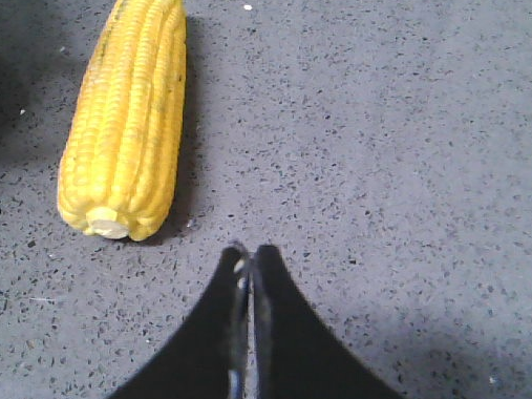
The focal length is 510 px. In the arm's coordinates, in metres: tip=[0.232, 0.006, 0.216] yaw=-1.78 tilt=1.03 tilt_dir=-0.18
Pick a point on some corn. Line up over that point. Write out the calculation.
Corn: at (118, 165)
Spot straight below the gripper: (272, 396)
Error right in the picture: about -0.058 m
Error up in the picture: about 0.079 m
Picture right, in the arm's axes = (cos(yaw), sin(yaw)) = (cos(-1.78), sin(-1.78)) = (-0.208, -0.978)
Picture up, in the arm's axes = (-sin(yaw), cos(yaw)) = (0.978, -0.208)
Move = error right * picture right + error up * picture up = -0.058 * (-0.208, -0.978) + 0.079 * (0.978, -0.208) = (0.089, 0.040) m
Target = tip + move = (0.232, 0.006) + (0.089, 0.040) = (0.321, 0.046) m
Distance to move = sqrt(0.089^2 + 0.040^2) = 0.098 m
Already lined up (within 0.02 m)? 0.098 >= 0.02, so no
